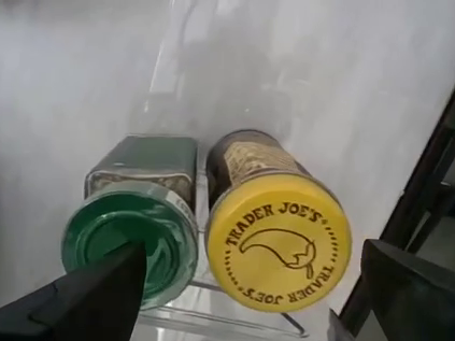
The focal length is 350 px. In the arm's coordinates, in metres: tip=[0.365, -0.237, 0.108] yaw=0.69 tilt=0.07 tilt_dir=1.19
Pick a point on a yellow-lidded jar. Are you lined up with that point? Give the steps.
Yellow-lidded jar: at (276, 239)
Where the gripper would land: (255, 248)
Error right in the image ≈ 0.007 m
Error up in the image ≈ 0.003 m
Image right, in the arm's axes = (cos(yaw), sin(yaw)) = (cos(0.69), sin(0.69)) = (0.771, 0.637)
Image up, in the arm's axes = (-sin(yaw), cos(yaw)) = (-0.637, 0.771)
Move = error right × image right + error up × image up = 0.007 × (0.771, 0.637) + 0.003 × (-0.637, 0.771) = (0.003, 0.007) m
Target = tip + move = (0.365, -0.237) + (0.003, 0.007) = (0.368, -0.230) m
Distance to move = √(0.003² + 0.007²) = 0.008 m
Lined up (within 0.02 m)? 0.008 < 0.02, so yes
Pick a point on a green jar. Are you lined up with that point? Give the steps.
Green jar: at (132, 219)
Where the gripper would land: (255, 248)
Error right in the image ≈ -0.039 m
Error up in the image ≈ 0.012 m
Image right, in the arm's axes = (cos(yaw), sin(yaw)) = (cos(0.69), sin(0.69)) = (0.771, 0.637)
Image up, in the arm's axes = (-sin(yaw), cos(yaw)) = (-0.637, 0.771)
Move = error right × image right + error up × image up = -0.039 × (0.771, 0.637) + 0.012 × (-0.637, 0.771) = (-0.038, -0.016) m
Target = tip + move = (0.365, -0.237) + (-0.038, -0.016) = (0.327, -0.253) m
Distance to move = √((-0.038)² + (-0.016)²) = 0.041 m
Lined up (within 0.02 m)? 0.041 ≥ 0.02, so no
